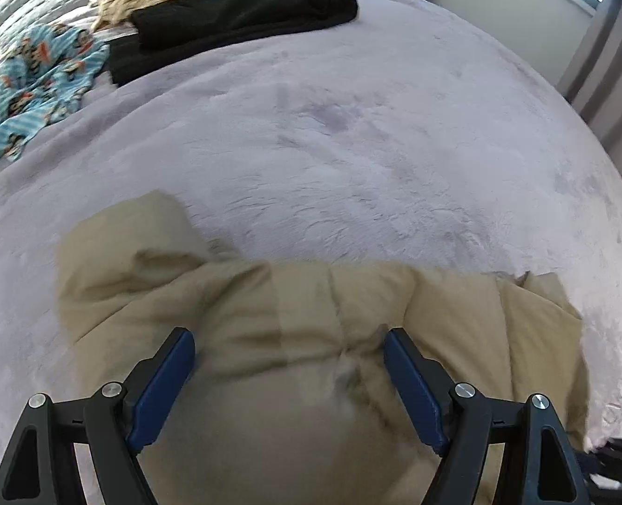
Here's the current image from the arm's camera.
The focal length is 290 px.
Question: Of the spot at pixel [435, 80] and the spot at pixel [279, 141], which has the smaller depth?
Answer: spot at pixel [279, 141]

Question: Of the spot at pixel [382, 207] and the spot at pixel [300, 43], which has the smaller depth?
Answer: spot at pixel [382, 207]

Question: Of the spot at pixel [490, 103] and the spot at pixel [298, 491], which has the smaller depth?
Answer: spot at pixel [298, 491]

Question: dist the spot at pixel [221, 27] to the black folded garment at [239, 15]? Report lengths in m. Just the number.
Answer: 0.048

Question: The black folded garment at [239, 15] is how far from the camera? Report lengths in m. Just the number.
Answer: 0.400

